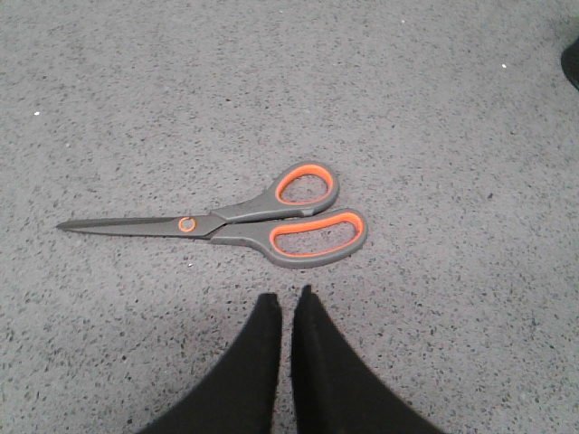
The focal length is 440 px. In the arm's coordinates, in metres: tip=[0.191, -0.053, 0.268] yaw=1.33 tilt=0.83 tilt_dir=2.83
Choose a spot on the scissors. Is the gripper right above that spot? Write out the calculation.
Scissors: at (251, 223)
Spot straight below the gripper: (254, 379)
Offset right in the image ~ -0.008 m
Offset up in the image ~ 0.096 m
Image right, in the arm's axes = (cos(yaw), sin(yaw)) = (cos(1.33), sin(1.33)) = (0.238, 0.971)
Image up, in the arm's axes = (-sin(yaw), cos(yaw)) = (-0.971, 0.238)
Move = offset right * image right + offset up * image up = -0.008 * (0.238, 0.971) + 0.096 * (-0.971, 0.238) = (-0.095, 0.015) m
Goal = tip + move = (0.191, -0.053) + (-0.095, 0.015) = (0.096, -0.038) m
Length of the move = sqrt((-0.095)**2 + 0.015**2) = 0.096 m
Lined up (within 0.02 m)? 0.096 >= 0.02, so no
